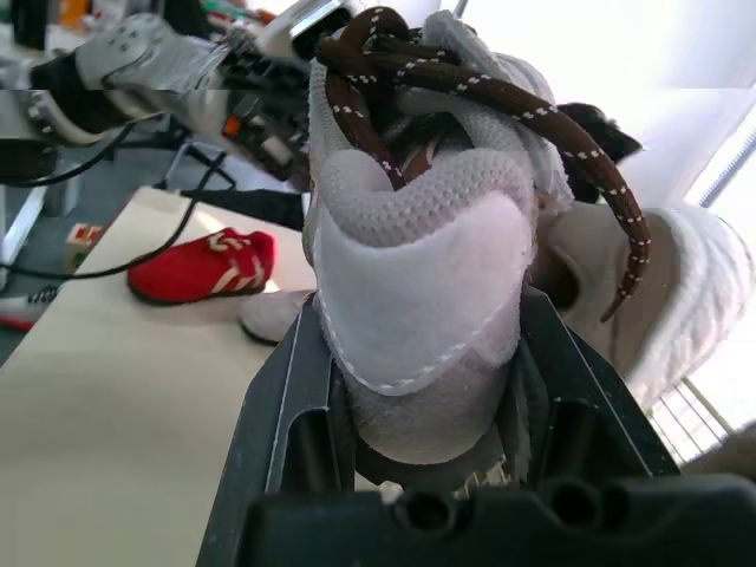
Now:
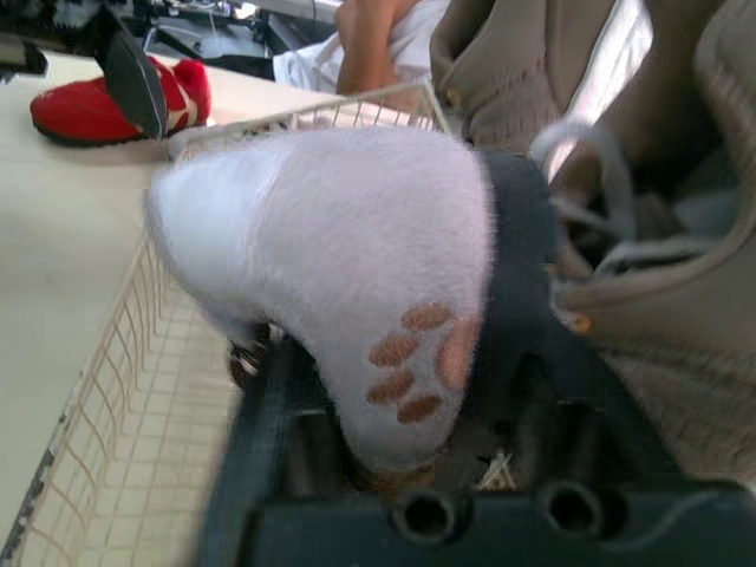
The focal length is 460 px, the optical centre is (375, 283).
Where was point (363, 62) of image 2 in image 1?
hidden
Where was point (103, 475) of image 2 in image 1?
out of view
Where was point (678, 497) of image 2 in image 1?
on the gripper
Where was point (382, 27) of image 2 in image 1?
hidden
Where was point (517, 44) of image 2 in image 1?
hidden
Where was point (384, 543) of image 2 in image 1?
on the gripper
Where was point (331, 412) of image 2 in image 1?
on the gripper
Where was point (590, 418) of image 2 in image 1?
on the gripper
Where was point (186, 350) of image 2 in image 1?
hidden
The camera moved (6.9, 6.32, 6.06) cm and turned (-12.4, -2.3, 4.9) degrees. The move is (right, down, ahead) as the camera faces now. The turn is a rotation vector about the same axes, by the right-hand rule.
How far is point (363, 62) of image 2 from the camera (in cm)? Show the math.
Same point in image 1: hidden, so can't triangulate
Depth ≈ 85.3 cm
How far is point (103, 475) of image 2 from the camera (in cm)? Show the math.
Same point in image 1: out of view, so can't triangulate
Depth ≈ 23.8 cm
